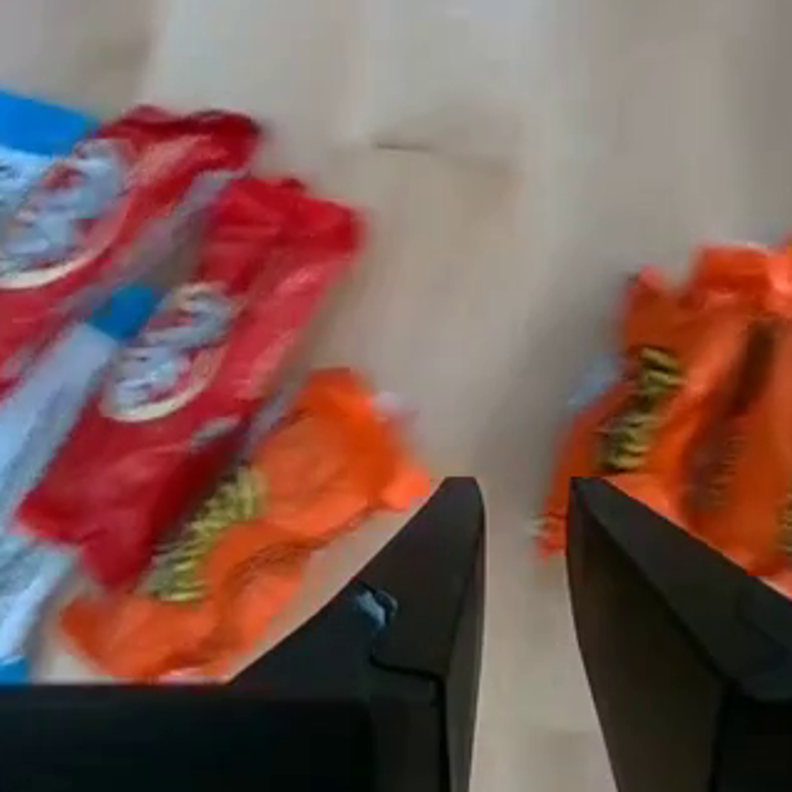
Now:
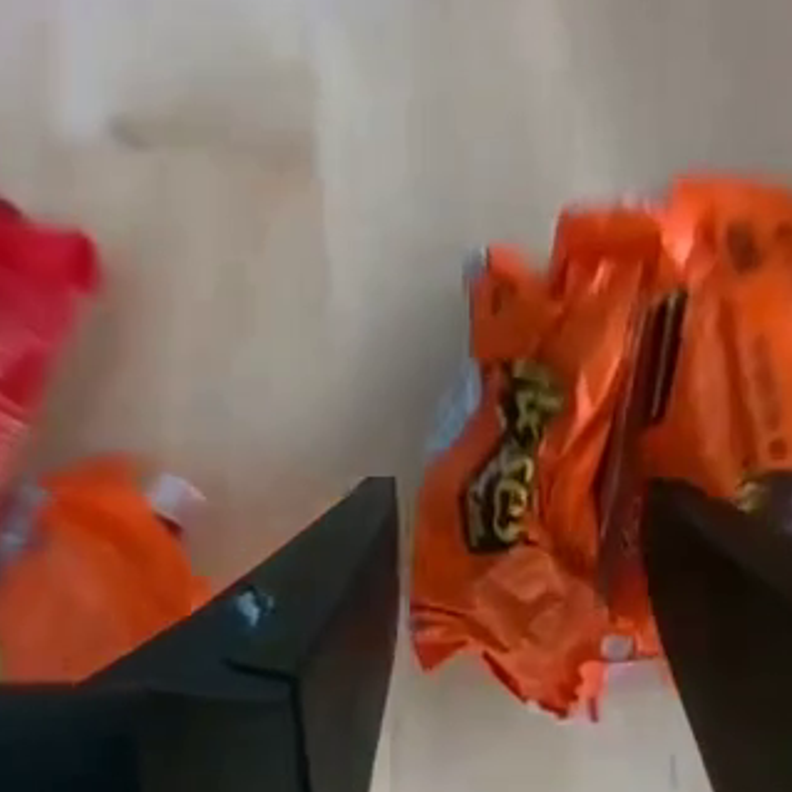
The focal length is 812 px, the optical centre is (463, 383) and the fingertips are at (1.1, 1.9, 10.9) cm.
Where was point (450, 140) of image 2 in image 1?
[622, 183]
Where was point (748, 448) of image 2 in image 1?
out of view
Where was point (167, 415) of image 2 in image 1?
[382, 349]
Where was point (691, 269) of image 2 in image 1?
[789, 305]
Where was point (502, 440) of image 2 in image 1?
[628, 402]
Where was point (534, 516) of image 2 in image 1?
[646, 456]
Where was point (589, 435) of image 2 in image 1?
[691, 411]
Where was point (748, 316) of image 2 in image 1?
out of view
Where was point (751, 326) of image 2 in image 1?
out of view
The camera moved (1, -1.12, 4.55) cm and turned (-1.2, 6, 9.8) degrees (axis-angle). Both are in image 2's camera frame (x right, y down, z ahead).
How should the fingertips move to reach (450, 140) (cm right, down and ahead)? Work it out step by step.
Same point in image 1: (622, 183)
Lens distortion: small
Corrected for the turn = (622, 183) rotated by (1.2, -6, -9.8) degrees = (499, 151)
Parallax in x = 499 - 450 = 49 px
Pixels from centre = 499 - 463 = 36 px
Depth = (focal length * move right - pixels from centre * move ahead) / parallax = (812 * 1 - 36 * 4.55) / 49 = (812 - 163.8) / 49 = 648.2 / 49 = 13.2 cm
Right of the camera = (x - centre x) * depth / focal length = (450 - 463) * 13.2 / 812 = -0.2 cm
Down from the camera = (y - centre y) * depth / focal length = (140 - 383) * 13.2 / 812 = -4.0 cm
From the fingertips = (right, down, depth) - fingertips = (-0.2, -4.0, 13.2) - (1.1, 1.9, 10.9) = (-1.3, -5.9, 2.3) cm
Between the fingers? no
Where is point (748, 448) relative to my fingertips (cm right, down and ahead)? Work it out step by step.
Same point in image 1: out of view, so can't triangulate
Depth ~ 11.4 cm
Right of the camera = (x - centre x) * depth / focal length = (748 - 463) * 11.4 / 812 = 4.0 cm
Down from the camera = (y - centre y) * depth / focal length = (448 - 383) * 11.4 / 812 = 0.9 cm
From the fingertips = (right, down, depth) - fingertips = (4.0, 0.9, 11.4) - (1.1, 1.9, 10.9) = (2.9, -1.0, 0.5) cm
Between the fingers? maybe
